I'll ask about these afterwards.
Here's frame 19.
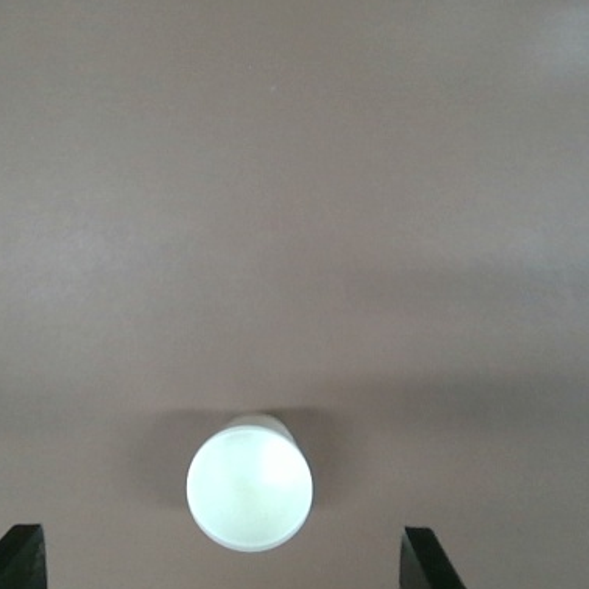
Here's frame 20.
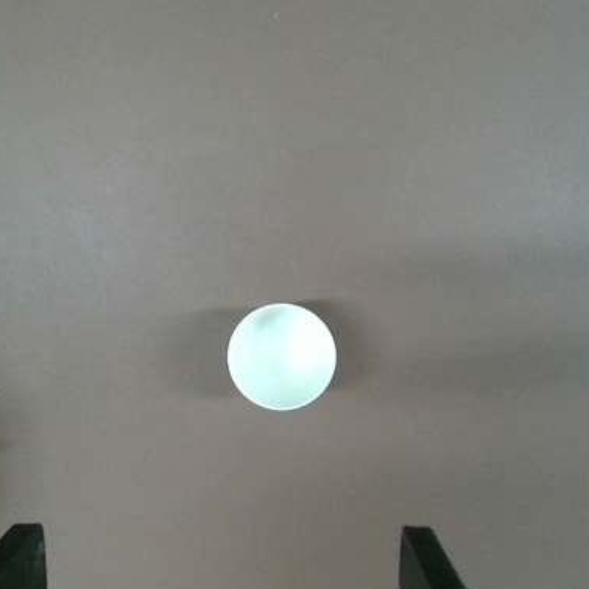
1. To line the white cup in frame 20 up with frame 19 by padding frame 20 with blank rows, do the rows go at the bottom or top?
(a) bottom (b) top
b
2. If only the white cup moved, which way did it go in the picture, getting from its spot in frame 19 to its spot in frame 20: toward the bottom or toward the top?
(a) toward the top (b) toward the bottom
a
